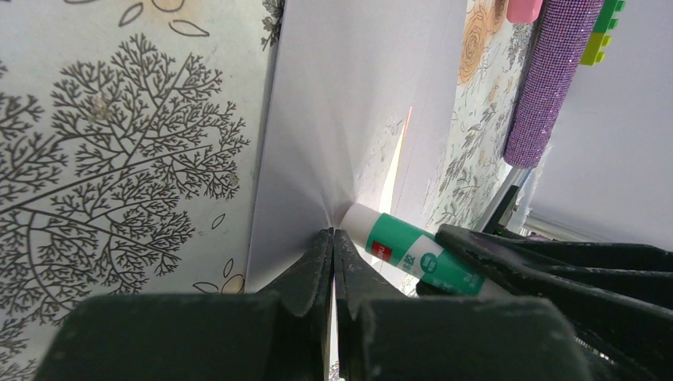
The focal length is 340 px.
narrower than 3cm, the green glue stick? Yes
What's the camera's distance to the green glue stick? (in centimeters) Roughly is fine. 14
